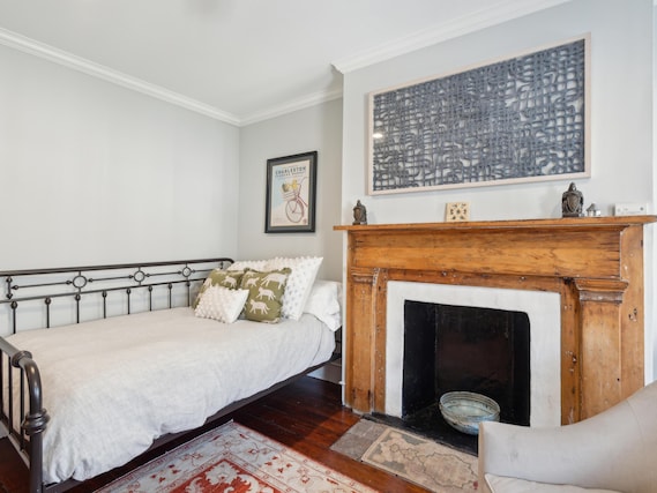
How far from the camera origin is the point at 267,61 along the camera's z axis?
2.45 m

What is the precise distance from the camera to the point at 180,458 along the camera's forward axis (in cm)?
183

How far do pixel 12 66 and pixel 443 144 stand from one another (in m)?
2.75

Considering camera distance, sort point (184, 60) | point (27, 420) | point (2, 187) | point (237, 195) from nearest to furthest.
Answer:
point (27, 420), point (2, 187), point (184, 60), point (237, 195)

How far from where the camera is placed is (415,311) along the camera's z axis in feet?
7.84

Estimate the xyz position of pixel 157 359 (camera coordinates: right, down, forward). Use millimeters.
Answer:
(-797, 526, 1562)

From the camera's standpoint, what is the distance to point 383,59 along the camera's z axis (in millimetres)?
2353

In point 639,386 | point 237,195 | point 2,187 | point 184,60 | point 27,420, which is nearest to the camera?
point 27,420

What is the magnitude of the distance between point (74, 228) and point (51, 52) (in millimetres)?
1169

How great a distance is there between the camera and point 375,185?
2.39 m

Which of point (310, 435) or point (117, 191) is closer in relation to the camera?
point (310, 435)

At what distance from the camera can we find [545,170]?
1.84 metres

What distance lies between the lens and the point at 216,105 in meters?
3.22

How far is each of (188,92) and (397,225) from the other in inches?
86.0

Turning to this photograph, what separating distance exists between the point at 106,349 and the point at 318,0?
6.94 ft

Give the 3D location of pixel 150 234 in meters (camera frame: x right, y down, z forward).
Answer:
(-1.50, -0.10, 2.83)

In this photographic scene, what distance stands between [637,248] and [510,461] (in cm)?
120

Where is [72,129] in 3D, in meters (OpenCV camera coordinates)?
(-1.81, -0.82, 2.34)

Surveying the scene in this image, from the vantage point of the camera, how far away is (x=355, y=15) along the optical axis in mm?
1978

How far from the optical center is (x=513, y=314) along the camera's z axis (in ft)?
7.30

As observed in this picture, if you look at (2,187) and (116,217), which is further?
(116,217)

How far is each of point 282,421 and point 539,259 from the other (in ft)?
6.02

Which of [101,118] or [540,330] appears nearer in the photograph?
[540,330]
